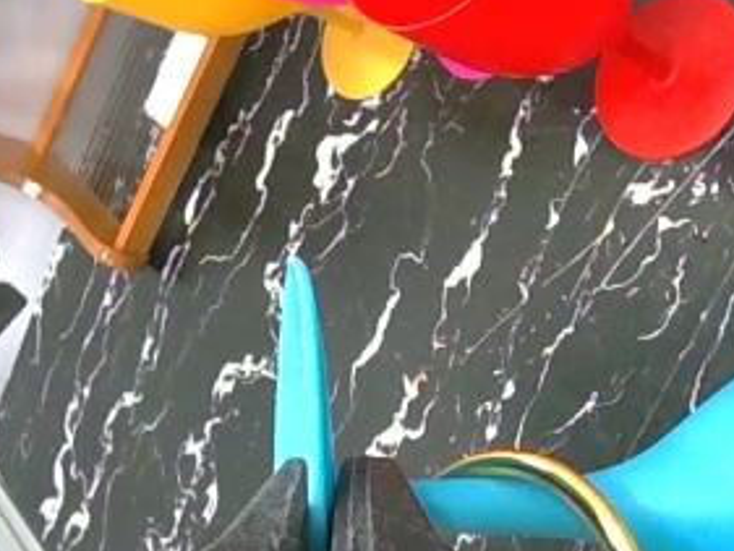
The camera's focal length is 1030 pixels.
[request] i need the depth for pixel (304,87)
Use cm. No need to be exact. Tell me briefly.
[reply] Pixel (304,87) sits 62 cm from the camera.
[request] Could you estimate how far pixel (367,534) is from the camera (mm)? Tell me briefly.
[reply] The distance from the camera to pixel (367,534) is 106 mm.
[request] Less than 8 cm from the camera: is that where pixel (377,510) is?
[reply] nope
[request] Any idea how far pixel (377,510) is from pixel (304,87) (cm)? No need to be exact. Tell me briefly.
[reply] The straight-line distance between pixel (377,510) and pixel (304,87) is 53 cm.
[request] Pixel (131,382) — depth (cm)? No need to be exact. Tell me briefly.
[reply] Pixel (131,382) has a depth from the camera of 70 cm.
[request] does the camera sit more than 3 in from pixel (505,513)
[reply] yep
